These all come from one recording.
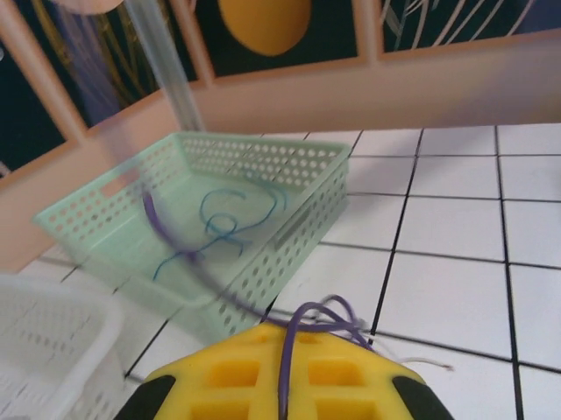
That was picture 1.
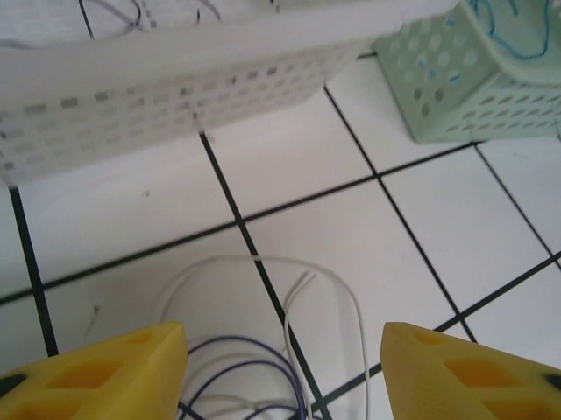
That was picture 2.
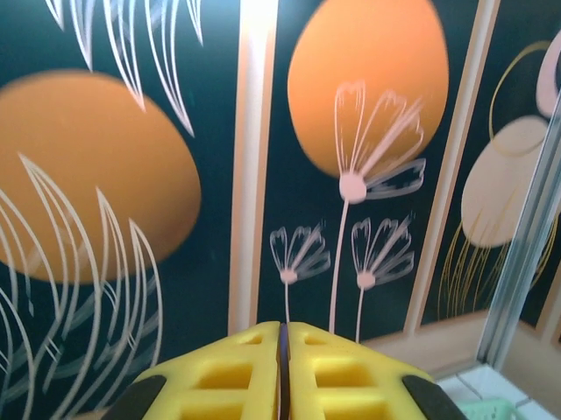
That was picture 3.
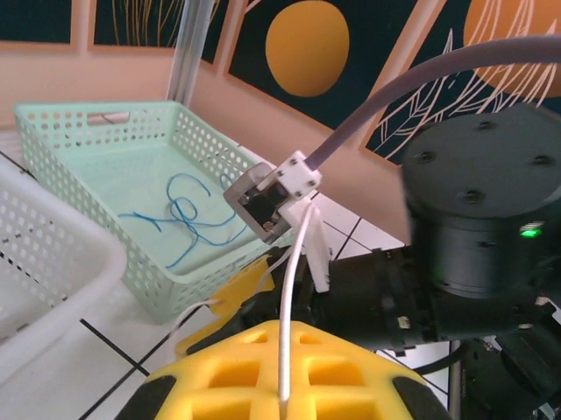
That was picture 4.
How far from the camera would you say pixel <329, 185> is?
About 30.3 in.
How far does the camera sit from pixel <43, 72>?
About 21.4 in.
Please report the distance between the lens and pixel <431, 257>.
About 5.8 in.
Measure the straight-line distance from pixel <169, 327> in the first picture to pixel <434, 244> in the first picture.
About 11.0 in.
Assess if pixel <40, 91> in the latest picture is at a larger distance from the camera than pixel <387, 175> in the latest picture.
No.
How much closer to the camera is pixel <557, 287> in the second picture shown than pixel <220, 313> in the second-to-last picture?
10.0 in.
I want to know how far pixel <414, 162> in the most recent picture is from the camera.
About 5.7 in.
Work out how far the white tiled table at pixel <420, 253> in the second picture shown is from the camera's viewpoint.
About 8.5 in.
